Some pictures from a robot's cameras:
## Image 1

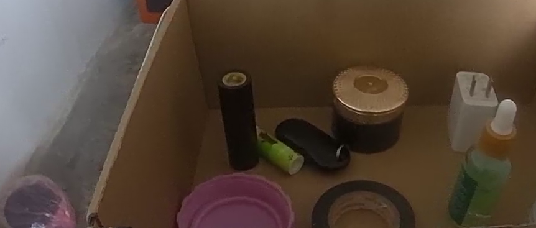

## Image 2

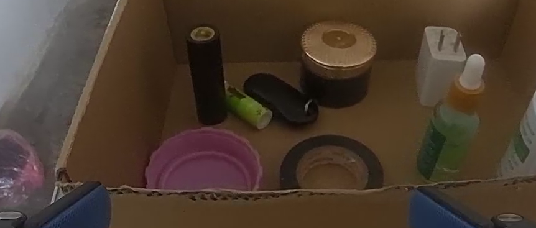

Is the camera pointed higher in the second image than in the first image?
no
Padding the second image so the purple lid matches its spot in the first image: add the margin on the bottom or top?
top
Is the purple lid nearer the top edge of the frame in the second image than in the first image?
yes
